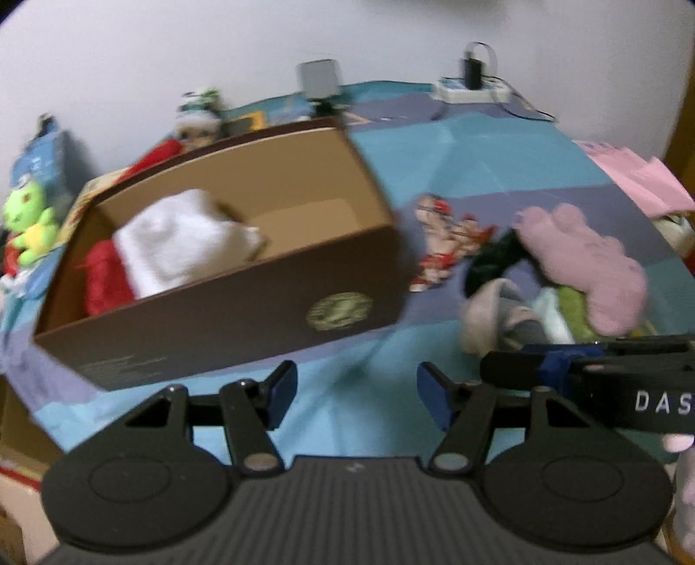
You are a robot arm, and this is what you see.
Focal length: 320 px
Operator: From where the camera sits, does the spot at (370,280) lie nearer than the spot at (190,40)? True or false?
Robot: True.
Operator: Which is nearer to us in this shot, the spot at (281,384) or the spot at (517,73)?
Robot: The spot at (281,384).
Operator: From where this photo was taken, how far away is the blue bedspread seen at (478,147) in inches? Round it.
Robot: 18 inches.
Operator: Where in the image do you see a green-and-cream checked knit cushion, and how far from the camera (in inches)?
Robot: Green-and-cream checked knit cushion not found.
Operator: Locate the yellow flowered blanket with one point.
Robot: Not visible.
